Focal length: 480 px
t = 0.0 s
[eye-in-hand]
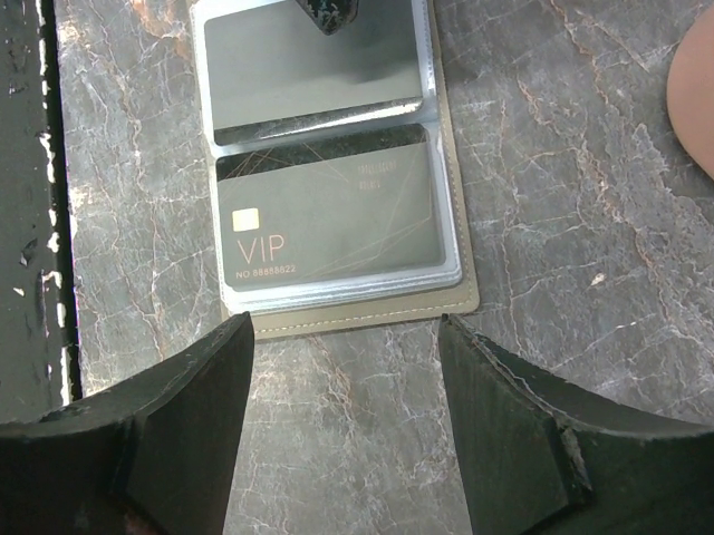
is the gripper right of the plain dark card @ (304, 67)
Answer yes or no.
yes
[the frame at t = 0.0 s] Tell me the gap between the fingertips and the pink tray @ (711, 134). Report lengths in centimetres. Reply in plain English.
The pink tray @ (711, 134) lies roughly 13.2 cm from the fingertips.
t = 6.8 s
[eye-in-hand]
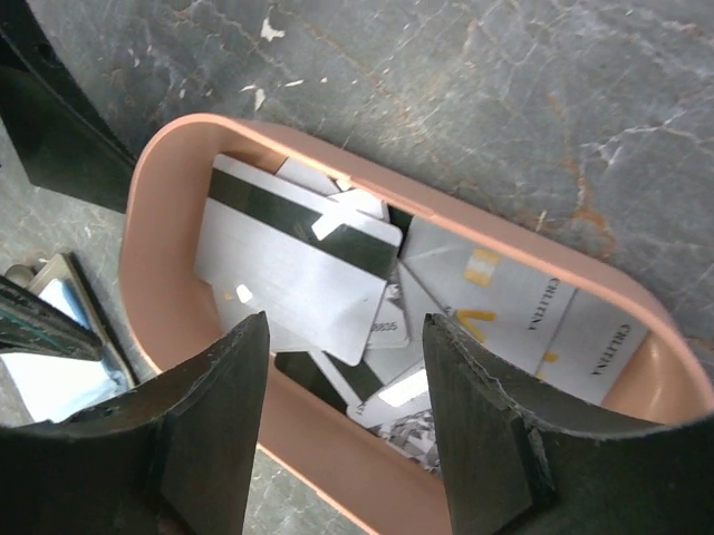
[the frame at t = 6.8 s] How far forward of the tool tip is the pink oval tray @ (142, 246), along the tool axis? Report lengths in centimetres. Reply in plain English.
Counting only the direction the gripper points, the pink oval tray @ (142, 246) is ahead of the jaw tips by 4.2 cm.
